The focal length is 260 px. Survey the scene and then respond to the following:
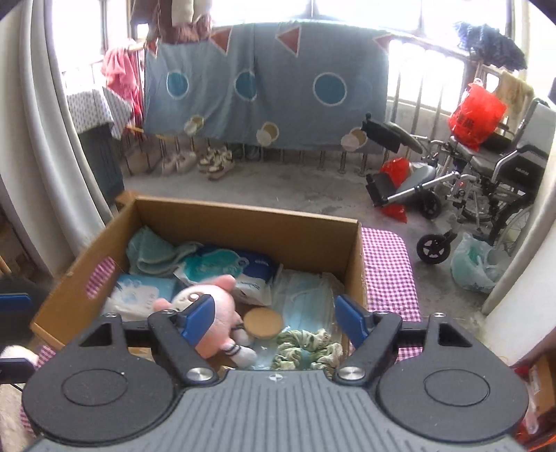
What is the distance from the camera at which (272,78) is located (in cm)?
137.5

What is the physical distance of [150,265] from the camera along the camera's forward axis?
38.4 centimetres

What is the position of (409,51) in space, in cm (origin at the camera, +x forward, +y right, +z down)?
(107.2, 78.0, -108.3)

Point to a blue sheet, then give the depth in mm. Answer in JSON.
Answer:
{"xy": [264, 90], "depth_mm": 1439}

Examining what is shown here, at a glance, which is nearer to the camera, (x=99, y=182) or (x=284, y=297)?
(x=284, y=297)

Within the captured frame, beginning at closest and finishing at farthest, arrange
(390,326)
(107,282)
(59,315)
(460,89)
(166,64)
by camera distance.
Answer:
(390,326) < (59,315) < (107,282) < (460,89) < (166,64)

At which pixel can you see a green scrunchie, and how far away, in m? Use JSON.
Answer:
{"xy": [306, 344], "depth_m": 0.267}

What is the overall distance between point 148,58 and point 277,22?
0.973 metres

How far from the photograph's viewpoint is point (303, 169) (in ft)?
5.695

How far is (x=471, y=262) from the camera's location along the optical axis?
0.859 m

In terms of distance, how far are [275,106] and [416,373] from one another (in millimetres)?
1675

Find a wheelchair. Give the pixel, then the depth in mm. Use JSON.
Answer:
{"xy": [487, 174], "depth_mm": 730}

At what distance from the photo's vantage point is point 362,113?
4.532 feet

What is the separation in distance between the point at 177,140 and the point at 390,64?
1604mm

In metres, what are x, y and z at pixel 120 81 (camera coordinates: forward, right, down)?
(1.434, -1.171, -1.175)

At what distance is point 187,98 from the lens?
1559 millimetres

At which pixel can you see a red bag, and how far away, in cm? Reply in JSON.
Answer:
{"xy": [476, 115], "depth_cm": 79.7}

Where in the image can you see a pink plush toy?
[219,306]

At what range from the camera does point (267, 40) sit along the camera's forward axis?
48.11 inches

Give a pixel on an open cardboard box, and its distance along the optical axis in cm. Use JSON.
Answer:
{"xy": [243, 226], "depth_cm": 37.4}

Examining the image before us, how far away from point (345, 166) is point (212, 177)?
889 mm

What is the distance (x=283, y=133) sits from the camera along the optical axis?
159.8cm

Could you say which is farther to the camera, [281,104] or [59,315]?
[281,104]
